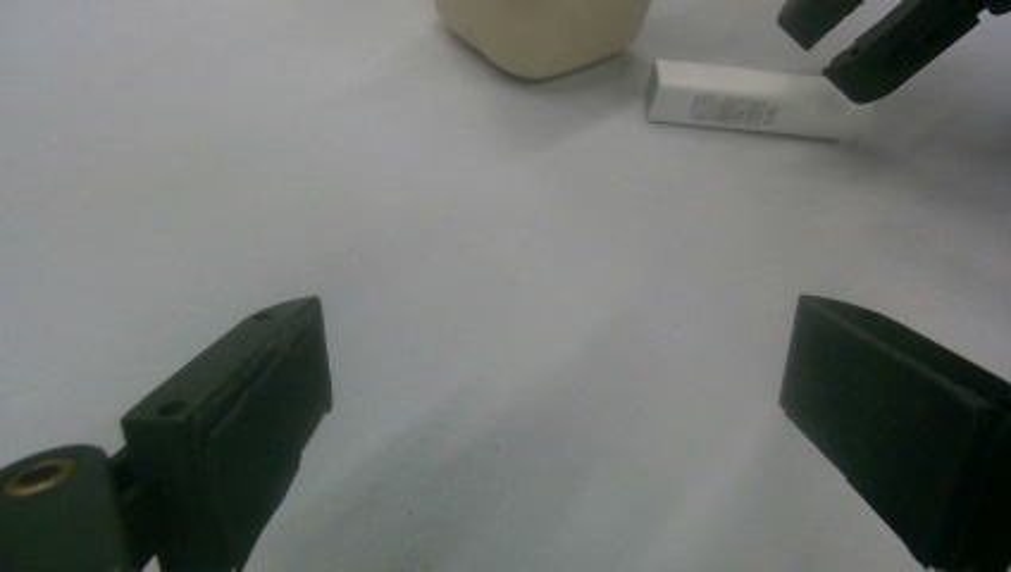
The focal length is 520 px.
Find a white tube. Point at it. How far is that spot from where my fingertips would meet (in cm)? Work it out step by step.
Where the fingertips would meet: at (550, 320), depth ≈ 11.4 cm
White tube: at (711, 96), depth ≈ 21.0 cm
Ahead = object depth - fingertip depth = 21.0 - 11.4 = 9.6 cm
Right of the fingertips ≈ 7.4 cm
Down from the fingertips ≈ -8.5 cm
Straight-line distance = √(ahead² + right² + down²) = √(9.6² + 7.4² + (-8.5)²) = 14.8 cm
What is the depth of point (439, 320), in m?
0.155
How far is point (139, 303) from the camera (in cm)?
14.9
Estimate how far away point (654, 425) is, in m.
0.141
